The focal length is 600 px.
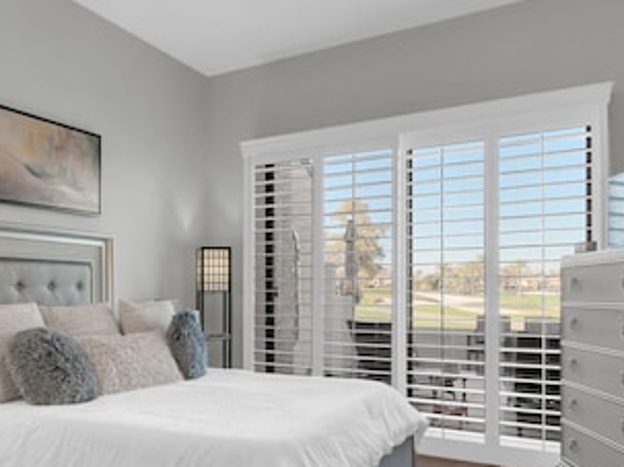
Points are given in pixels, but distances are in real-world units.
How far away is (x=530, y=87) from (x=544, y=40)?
0.96 ft

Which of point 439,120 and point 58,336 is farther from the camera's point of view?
point 439,120

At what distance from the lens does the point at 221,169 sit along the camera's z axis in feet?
16.7

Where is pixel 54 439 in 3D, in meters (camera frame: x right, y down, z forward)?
(-0.94, 0.75, 2.00)

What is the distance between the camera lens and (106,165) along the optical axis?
3.99 metres

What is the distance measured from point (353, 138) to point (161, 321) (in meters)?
2.03

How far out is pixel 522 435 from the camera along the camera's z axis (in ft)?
12.9

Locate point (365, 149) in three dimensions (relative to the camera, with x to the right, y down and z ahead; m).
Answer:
(0.35, -0.59, 4.51)

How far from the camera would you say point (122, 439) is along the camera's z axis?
190 centimetres

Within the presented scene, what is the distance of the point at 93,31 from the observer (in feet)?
13.0

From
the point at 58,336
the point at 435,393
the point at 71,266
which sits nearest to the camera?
the point at 58,336

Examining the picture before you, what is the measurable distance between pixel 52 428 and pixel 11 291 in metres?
1.31

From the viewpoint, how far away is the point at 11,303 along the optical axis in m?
3.01

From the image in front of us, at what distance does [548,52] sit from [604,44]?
29 centimetres

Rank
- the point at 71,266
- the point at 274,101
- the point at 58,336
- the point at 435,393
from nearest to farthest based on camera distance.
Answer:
the point at 58,336 → the point at 71,266 → the point at 435,393 → the point at 274,101

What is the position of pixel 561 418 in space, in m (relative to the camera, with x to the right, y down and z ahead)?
(1.38, 1.07, 3.57)

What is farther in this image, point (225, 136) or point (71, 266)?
point (225, 136)

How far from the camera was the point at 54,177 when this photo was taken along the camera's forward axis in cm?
348

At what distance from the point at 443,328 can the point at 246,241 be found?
164 centimetres

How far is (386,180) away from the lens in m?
4.41

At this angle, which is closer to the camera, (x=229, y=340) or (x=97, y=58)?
(x=97, y=58)

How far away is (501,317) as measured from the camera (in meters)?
4.01

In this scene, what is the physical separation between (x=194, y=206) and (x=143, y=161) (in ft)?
2.30
